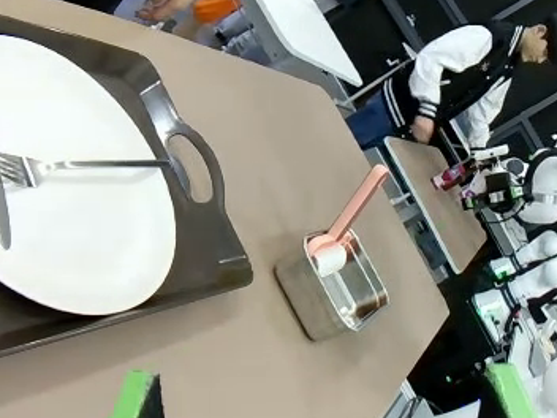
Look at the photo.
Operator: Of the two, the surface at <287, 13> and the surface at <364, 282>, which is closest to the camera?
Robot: The surface at <364, 282>.
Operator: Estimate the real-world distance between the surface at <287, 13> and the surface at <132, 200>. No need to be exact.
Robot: About 1104mm.
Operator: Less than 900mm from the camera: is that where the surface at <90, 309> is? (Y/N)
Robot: Y.
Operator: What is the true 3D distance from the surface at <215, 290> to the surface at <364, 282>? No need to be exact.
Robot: About 326mm.
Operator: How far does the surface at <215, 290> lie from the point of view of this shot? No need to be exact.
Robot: About 518mm.
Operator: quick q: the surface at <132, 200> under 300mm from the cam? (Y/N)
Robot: N.
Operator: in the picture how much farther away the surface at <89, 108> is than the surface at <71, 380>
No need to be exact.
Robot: About 140mm.
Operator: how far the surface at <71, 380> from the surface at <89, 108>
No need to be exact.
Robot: About 254mm.
